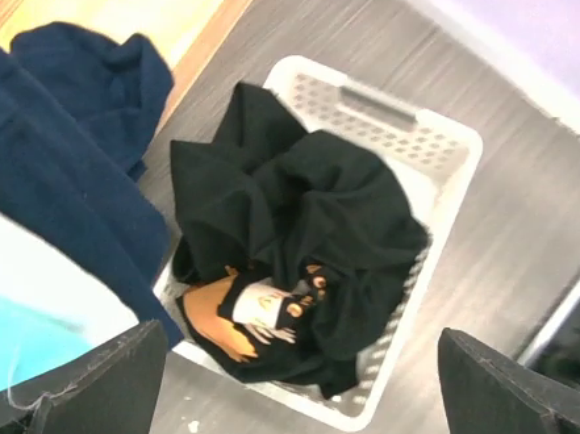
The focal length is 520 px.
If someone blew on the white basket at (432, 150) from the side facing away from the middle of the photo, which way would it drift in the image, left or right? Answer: left
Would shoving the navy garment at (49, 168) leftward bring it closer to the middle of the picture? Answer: no
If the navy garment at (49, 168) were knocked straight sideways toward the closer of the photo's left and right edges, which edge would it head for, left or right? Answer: left
